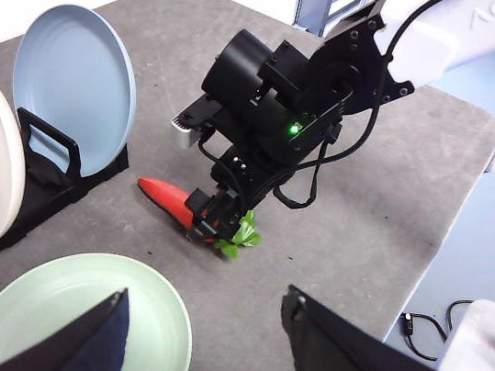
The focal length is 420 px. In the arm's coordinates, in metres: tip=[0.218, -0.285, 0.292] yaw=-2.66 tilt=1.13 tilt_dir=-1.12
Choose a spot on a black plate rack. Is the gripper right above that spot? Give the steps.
Black plate rack: at (45, 193)
Where the gripper would land: below the picture
Gap right in the picture ≈ -0.185 m
Gap up in the picture ≈ 0.310 m
Picture right, in the arm's axes = (cos(yaw), sin(yaw)) = (cos(-2.66), sin(-2.66)) = (-0.886, -0.463)
Picture up, in the arm's axes = (-sin(yaw), cos(yaw)) = (0.463, -0.886)
Move = gap right · picture right + gap up · picture up = -0.185 · (-0.886, -0.463) + 0.310 · (0.463, -0.886) = (0.307, -0.189) m
New position = tip + move = (0.218, -0.285) + (0.307, -0.189) = (0.525, -0.474) m
Length of the move = √(0.307² + (-0.189)²) = 0.361 m
Lined up (within 0.02 m)? 0.361 ≥ 0.02, so no
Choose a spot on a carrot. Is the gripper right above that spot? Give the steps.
Carrot: at (165, 195)
Where the gripper would land: below the picture
Gap right in the picture ≈ -0.037 m
Gap up in the picture ≈ 0.307 m
Picture right, in the arm's axes = (cos(yaw), sin(yaw)) = (cos(-2.66), sin(-2.66)) = (-0.886, -0.463)
Picture up, in the arm's axes = (-sin(yaw), cos(yaw)) = (0.463, -0.886)
Move = gap right · picture right + gap up · picture up = -0.037 · (-0.886, -0.463) + 0.307 · (0.463, -0.886) = (0.175, -0.255) m
New position = tip + move = (0.218, -0.285) + (0.175, -0.255) = (0.393, -0.540) m
Length of the move = √(0.175² + (-0.255)²) = 0.309 m
Lined up (within 0.02 m)? 0.309 ≥ 0.02, so no
